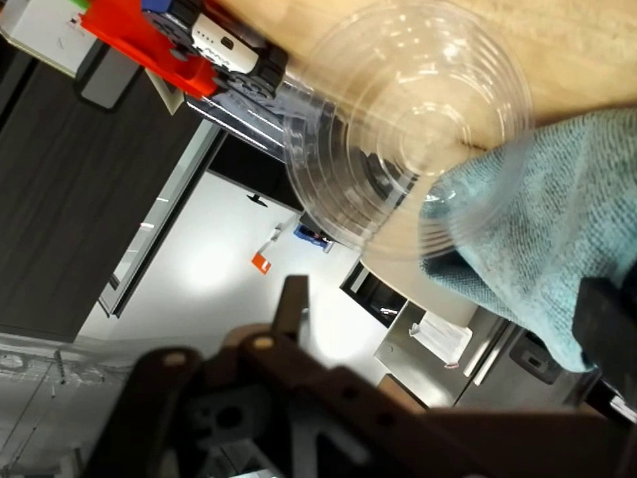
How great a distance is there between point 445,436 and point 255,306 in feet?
17.739

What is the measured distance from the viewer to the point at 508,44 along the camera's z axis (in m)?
0.170

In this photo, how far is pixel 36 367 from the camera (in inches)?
167.49

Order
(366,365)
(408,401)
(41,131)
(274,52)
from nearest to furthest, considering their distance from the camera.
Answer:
(274,52) → (41,131) → (408,401) → (366,365)

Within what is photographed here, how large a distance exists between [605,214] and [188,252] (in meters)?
4.707

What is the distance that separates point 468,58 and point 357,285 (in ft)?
18.457

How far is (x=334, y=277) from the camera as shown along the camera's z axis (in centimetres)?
572.6

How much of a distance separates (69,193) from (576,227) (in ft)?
4.263

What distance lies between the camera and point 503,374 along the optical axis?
2348 millimetres

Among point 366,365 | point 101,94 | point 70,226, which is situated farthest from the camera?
point 366,365

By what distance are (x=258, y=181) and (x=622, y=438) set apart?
4.826 meters

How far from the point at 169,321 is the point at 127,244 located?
3.633m

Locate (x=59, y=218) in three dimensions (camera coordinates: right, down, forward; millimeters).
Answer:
(-641, -52, 1260)

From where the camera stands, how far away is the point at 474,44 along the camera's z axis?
185mm

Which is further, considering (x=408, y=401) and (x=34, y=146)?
(x=408, y=401)

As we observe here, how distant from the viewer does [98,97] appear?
0.702 m

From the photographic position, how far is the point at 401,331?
249.0 centimetres

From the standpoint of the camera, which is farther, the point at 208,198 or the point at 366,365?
the point at 366,365

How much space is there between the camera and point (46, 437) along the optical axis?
4.397 meters

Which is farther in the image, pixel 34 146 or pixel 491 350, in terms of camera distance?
pixel 491 350

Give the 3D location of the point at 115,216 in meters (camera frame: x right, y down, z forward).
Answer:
(-0.538, -0.059, 1.341)

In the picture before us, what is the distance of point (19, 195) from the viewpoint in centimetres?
118.8

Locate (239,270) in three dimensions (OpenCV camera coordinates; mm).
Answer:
(-802, 325, 5079)
